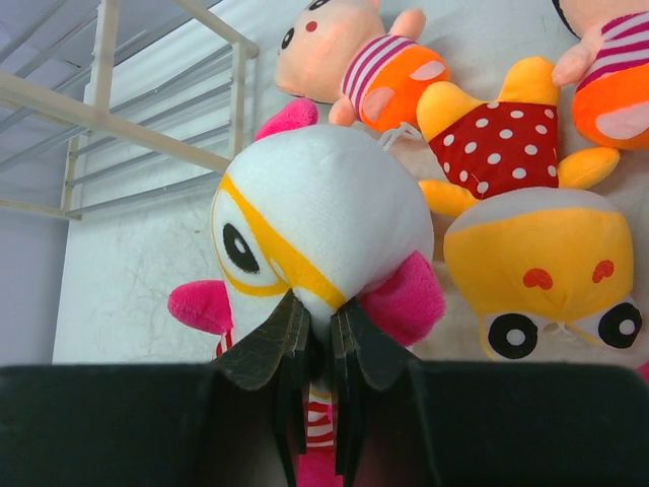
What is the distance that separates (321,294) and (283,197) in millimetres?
35

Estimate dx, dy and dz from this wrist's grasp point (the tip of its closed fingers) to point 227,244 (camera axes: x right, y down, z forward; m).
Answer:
(-0.034, -0.018, 0.008)

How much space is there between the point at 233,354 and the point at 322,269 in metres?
0.044

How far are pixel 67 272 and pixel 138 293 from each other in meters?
0.248

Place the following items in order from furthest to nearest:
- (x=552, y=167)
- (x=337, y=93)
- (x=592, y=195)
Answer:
(x=337, y=93), (x=552, y=167), (x=592, y=195)

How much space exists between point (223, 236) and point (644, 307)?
0.280 metres

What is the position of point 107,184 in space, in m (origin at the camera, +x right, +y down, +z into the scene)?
(-0.382, -0.103, 0.705)

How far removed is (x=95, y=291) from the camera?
67.3cm

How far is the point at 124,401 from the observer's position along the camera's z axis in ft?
0.104

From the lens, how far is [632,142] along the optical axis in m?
0.240

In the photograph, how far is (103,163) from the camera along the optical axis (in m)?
0.720

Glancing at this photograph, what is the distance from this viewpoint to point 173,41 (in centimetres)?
65.3

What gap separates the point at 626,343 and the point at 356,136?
21.9 centimetres

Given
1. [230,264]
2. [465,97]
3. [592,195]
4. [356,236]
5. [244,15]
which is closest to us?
[356,236]

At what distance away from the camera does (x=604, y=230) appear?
0.721ft

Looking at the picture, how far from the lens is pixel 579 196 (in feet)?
0.751

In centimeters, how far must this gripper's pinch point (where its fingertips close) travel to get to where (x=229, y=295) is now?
4.3

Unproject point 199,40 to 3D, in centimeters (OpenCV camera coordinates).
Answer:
(-19.0, -31.2, 61.1)

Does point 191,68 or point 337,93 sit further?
point 191,68

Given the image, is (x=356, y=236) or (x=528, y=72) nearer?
(x=356, y=236)

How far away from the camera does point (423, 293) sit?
0.138m

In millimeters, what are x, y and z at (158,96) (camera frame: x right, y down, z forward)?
(-267, -237, 647)

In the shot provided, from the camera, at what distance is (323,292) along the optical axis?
11.9 centimetres

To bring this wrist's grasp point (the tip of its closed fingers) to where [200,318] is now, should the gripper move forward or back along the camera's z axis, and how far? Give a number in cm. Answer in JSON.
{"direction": "forward", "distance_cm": 4.9}

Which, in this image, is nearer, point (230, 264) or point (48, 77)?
point (230, 264)

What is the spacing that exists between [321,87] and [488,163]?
179 millimetres

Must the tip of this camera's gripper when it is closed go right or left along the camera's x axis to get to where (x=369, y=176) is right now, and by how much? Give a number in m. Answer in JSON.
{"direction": "right", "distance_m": 0.019}
